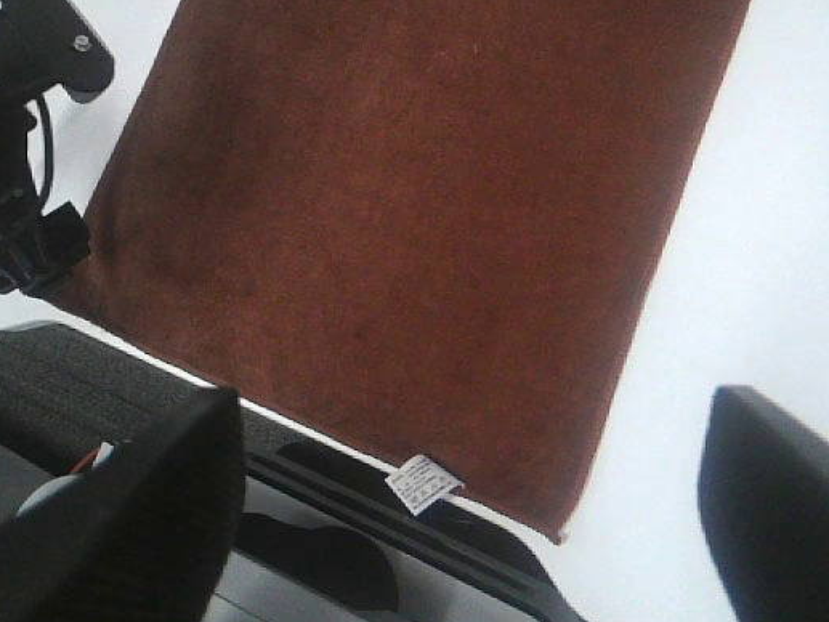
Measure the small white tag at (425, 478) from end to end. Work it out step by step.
Actual span: about 2.7 cm
Opposite edges: (400, 499), (441, 466)
Span in pixels = sqrt((441 - 400)^2 + (499 - 466)^2) = 53 px
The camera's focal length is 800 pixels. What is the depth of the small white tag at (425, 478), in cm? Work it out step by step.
Distance = focal length * actual span / span in pixels = 800 * 2.7 / 53 = 40.8 cm
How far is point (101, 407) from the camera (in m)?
1.374
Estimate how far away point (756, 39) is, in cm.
43.4
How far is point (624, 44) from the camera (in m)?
0.449
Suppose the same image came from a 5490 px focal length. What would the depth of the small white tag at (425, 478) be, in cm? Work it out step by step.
Distance = focal length * actual span / span in pixels = 5490 * 2.7 / 53 = 279.7 cm
